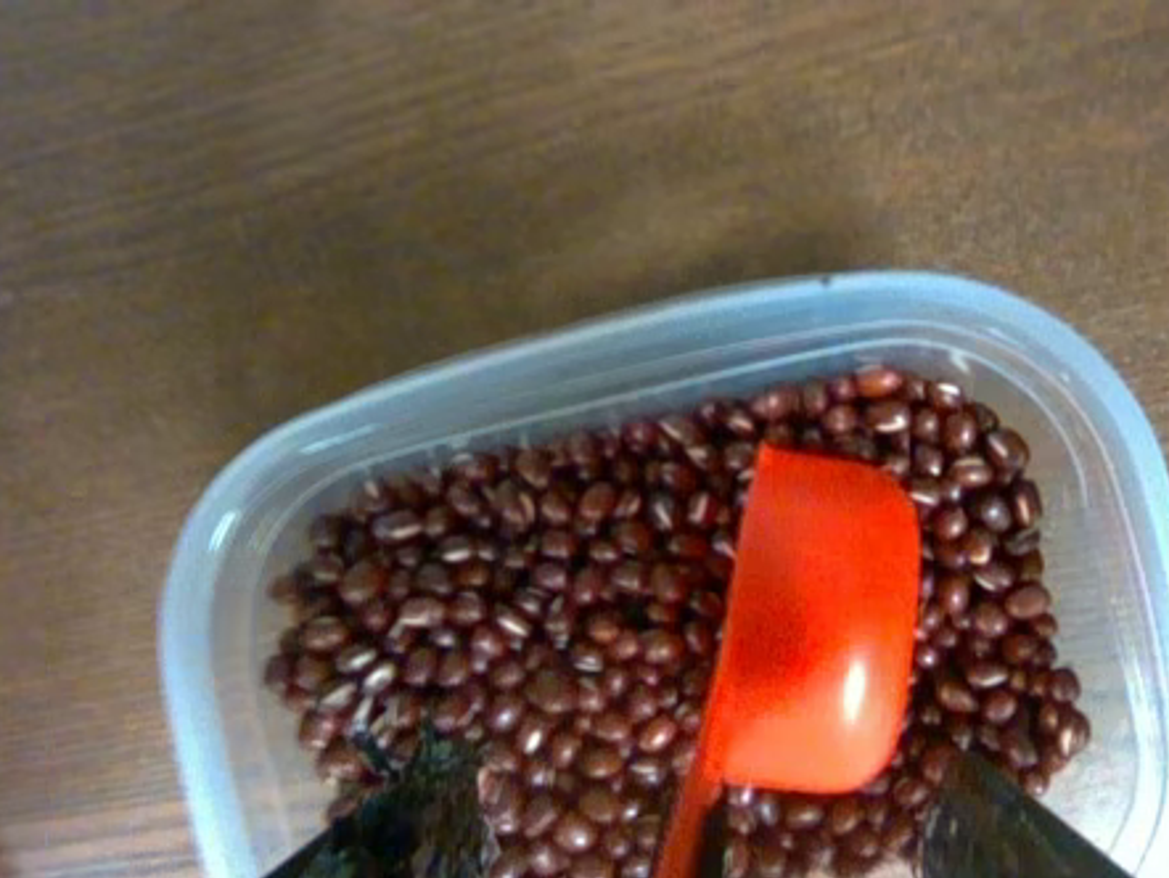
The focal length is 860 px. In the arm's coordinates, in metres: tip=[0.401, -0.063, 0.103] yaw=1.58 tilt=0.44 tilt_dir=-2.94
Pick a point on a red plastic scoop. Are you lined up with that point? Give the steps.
Red plastic scoop: at (818, 630)
Spot straight below the gripper: (735, 706)
Error right in the image ≈ 0.012 m
Error up in the image ≈ 0.011 m
Image right, in the arm's axes = (cos(yaw), sin(yaw)) = (cos(1.58), sin(1.58)) = (-0.009, 1.000)
Image up, in the arm's axes = (-sin(yaw), cos(yaw)) = (-1.000, -0.009)
Move = error right · image right + error up · image up = 0.012 · (-0.009, 1.000) + 0.011 · (-1.000, -0.009) = (-0.011, 0.012) m
New position = tip + move = (0.401, -0.063) + (-0.011, 0.012) = (0.390, -0.051) m
Distance to move = √((-0.011)² + 0.012²) = 0.016 m
Lined up (within 0.02 m)? 0.016 < 0.02, so yes
